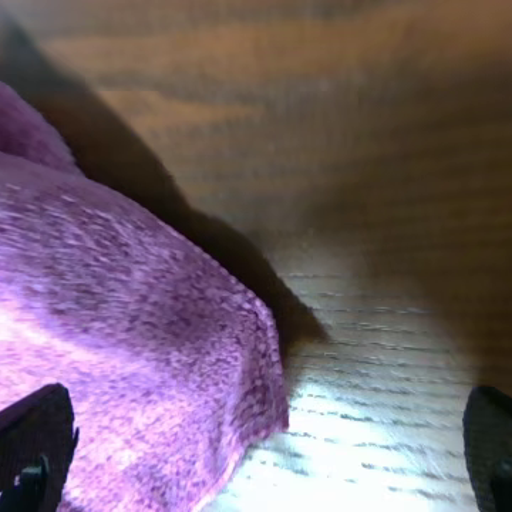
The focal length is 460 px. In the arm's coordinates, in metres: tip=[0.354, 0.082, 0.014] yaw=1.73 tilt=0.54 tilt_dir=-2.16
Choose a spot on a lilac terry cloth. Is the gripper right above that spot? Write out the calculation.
Lilac terry cloth: at (9, 283)
Going straight down, the gripper lands at: (299, 387)
Offset right in the picture: about -0.055 m
Offset up in the picture: about 0.027 m
Picture right, in the arm's axes = (cos(yaw), sin(yaw)) = (cos(1.73), sin(1.73)) = (-0.159, 0.987)
Picture up, in the arm's axes = (-sin(yaw), cos(yaw)) = (-0.987, -0.159)
Move = offset right * picture right + offset up * picture up = -0.055 * (-0.159, 0.987) + 0.027 * (-0.987, -0.159) = (-0.018, -0.059) m
Target = tip + move = (0.354, 0.082) + (-0.018, -0.059) = (0.336, 0.023) m
Distance to move = sqrt((-0.018)^2 + (-0.059)^2) = 0.062 m
Lined up (within 0.02 m)? 0.062 >= 0.02, so no
